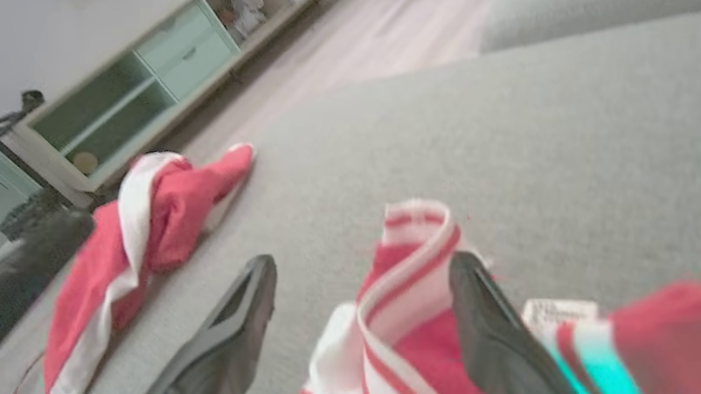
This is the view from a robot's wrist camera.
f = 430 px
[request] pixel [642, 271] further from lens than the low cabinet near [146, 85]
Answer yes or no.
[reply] No
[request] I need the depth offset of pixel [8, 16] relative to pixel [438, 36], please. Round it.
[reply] Around 0.39 m
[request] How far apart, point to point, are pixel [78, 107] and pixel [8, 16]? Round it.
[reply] Around 0.52 m
